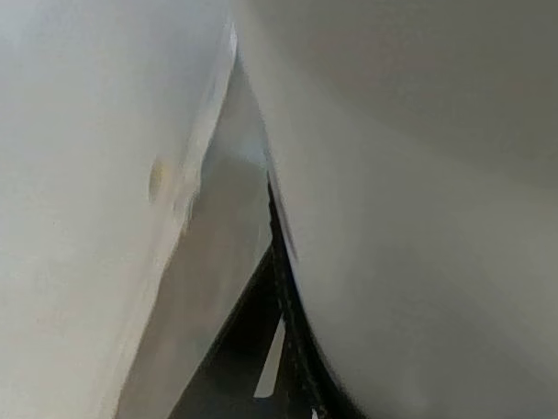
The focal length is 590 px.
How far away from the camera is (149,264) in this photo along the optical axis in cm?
26.5

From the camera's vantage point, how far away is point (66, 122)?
265 millimetres

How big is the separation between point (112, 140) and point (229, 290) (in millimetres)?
81

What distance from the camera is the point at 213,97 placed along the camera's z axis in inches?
11.55

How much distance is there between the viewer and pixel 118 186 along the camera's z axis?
26.6 centimetres

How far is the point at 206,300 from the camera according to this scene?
261mm

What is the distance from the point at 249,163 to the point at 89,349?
0.348 ft

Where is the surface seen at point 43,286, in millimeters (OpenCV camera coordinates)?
(-91, 31, 247)

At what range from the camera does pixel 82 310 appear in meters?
0.251

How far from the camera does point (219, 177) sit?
0.281 meters

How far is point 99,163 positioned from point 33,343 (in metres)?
0.077

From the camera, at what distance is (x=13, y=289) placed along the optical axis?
0.243 metres

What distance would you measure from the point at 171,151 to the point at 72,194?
0.046 metres

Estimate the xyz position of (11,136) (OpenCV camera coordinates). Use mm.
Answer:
(-105, -29, 260)

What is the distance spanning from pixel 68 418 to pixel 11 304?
4.9 centimetres

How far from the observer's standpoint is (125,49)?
10.96 inches

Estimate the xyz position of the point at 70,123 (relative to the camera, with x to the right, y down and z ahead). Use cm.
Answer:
(-8.5, -3.5, 26.5)
